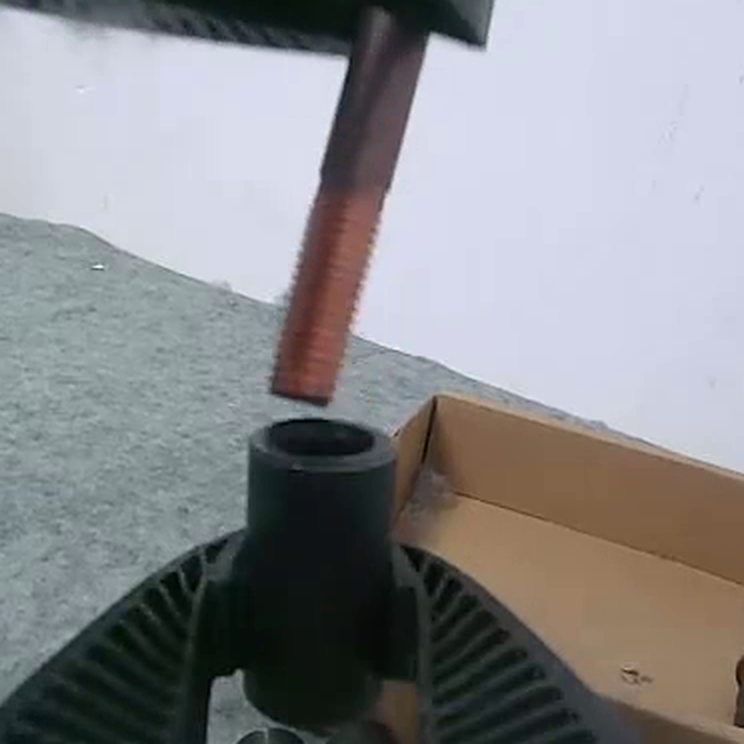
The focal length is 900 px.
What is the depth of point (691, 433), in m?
0.481
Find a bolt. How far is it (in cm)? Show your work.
Position in the image: (343, 215)
Edge pixels: (297, 398), (396, 21)
Apparent size = √((396 - 297)² + (398 - 21)²) = 390 px
Physical size ≈ 4.5 cm
Distance from the camera = focal length · physical size / apparent size = 900 · 4.5 / 390 = 10.4 cm
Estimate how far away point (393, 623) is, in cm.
11.2
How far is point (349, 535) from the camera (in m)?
0.105
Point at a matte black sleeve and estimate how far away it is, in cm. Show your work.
Position in the image: (317, 541)
Edge pixels: (307, 728), (315, 417)
Apparent size = √((315 - 307)² + (728 - 417)²) = 311 px
Physical size ≈ 3.9 cm
Distance from the camera = focal length · physical size / apparent size = 900 · 3.9 / 311 = 11.3 cm
